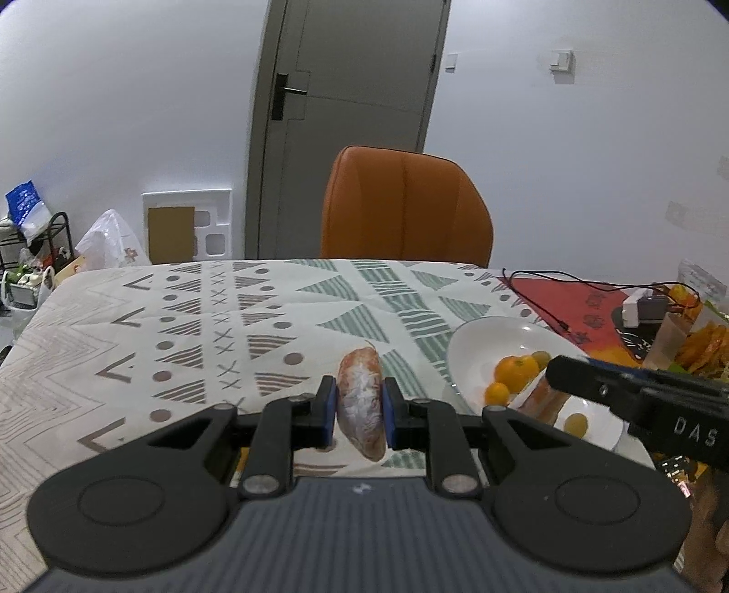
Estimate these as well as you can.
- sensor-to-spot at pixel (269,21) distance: 108.3 cm
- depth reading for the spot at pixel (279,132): 140.6 cm
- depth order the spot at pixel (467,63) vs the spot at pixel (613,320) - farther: the spot at pixel (467,63)
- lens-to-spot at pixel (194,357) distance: 28.9 cm
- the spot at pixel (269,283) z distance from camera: 42.7 cm
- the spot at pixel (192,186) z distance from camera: 140.3 cm
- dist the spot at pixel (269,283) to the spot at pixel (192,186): 130.8 cm
